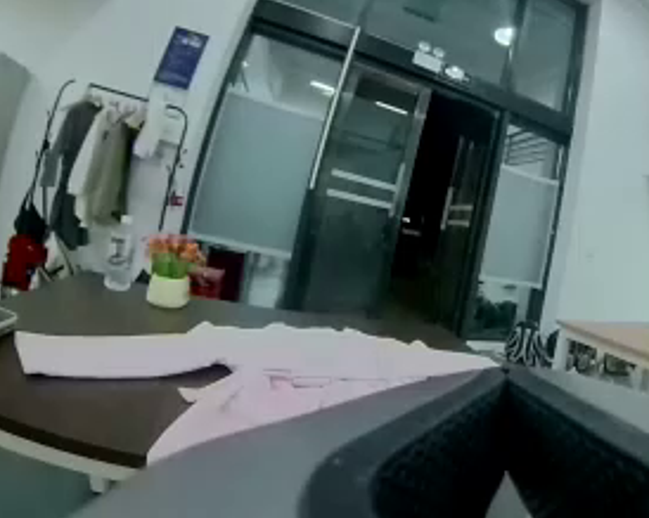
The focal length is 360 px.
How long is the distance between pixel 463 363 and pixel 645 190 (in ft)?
13.39

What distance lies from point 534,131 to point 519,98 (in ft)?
1.43

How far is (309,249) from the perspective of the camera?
3231 mm

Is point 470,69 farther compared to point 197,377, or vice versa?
point 470,69

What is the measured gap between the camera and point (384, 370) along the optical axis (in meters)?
0.79

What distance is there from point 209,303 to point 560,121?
3.76 meters

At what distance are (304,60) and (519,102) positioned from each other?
2174 millimetres

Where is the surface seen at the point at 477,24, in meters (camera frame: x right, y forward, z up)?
(1.421, 3.071, 2.500)

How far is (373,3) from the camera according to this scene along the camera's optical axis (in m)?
3.01

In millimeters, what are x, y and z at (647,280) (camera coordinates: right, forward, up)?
(3773, 3181, -448)

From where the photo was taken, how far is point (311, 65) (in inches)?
120.32

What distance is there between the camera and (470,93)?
3.02m

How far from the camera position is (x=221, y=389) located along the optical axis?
63.0cm

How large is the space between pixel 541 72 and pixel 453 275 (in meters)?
2.57

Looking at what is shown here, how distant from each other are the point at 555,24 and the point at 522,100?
136.2 centimetres

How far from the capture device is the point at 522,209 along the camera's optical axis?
10.927 ft

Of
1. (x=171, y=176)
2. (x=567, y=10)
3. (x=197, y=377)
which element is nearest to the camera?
(x=197, y=377)

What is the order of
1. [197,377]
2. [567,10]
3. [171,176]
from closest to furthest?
[197,377] < [171,176] < [567,10]

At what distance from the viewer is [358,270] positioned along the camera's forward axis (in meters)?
3.27

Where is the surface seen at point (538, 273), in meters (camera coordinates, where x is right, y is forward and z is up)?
(2.244, 3.433, -0.229)

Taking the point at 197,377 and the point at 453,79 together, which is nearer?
the point at 197,377

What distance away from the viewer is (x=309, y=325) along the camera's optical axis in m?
1.14
